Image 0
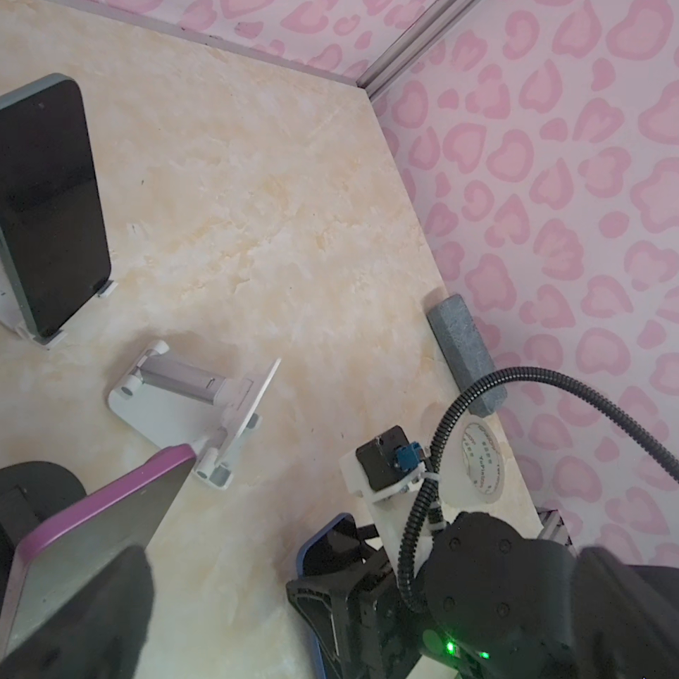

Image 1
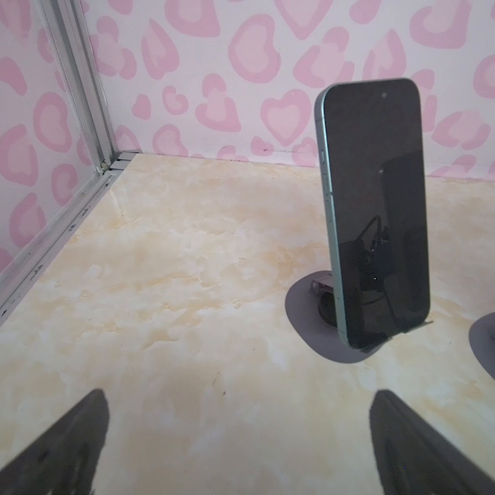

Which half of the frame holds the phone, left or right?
right

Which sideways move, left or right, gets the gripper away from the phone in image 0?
right

